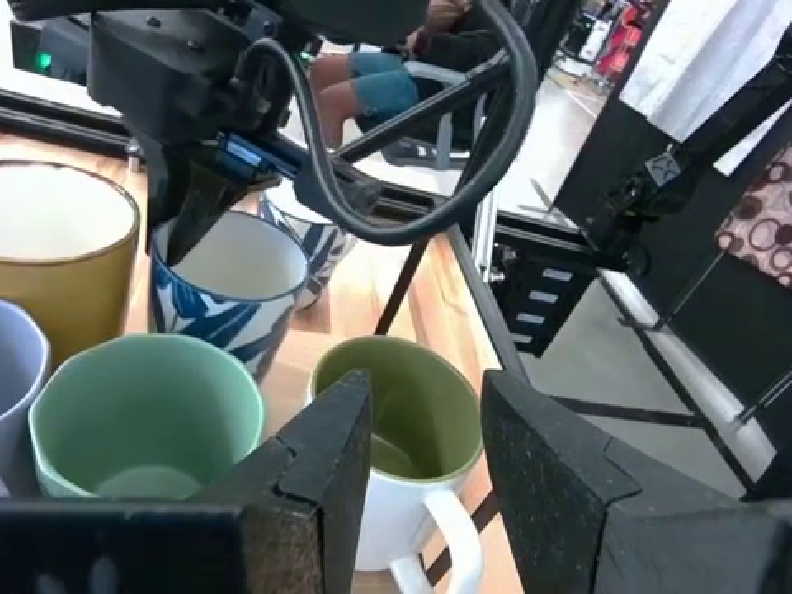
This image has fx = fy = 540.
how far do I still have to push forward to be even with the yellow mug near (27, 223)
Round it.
roughly 17 cm
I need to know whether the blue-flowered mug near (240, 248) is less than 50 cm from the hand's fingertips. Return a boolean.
true
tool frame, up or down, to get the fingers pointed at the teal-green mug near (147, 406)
down
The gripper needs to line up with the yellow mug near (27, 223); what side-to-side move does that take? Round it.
20 cm left
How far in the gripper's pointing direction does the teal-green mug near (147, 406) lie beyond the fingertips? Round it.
roughly 13 cm
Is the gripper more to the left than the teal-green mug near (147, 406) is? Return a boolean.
false
